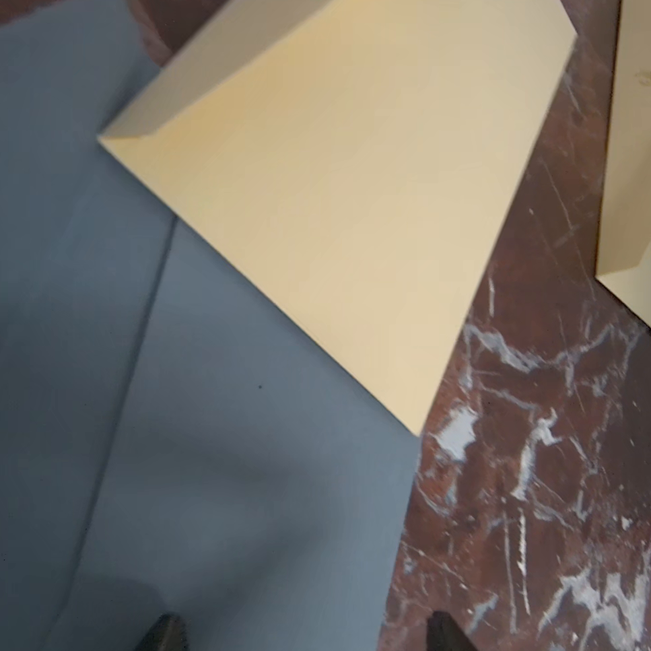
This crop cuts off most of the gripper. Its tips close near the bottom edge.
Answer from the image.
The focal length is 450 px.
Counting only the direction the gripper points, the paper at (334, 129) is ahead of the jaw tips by 89 mm.
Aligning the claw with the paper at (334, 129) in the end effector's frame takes 8 mm to the right and 90 mm up.
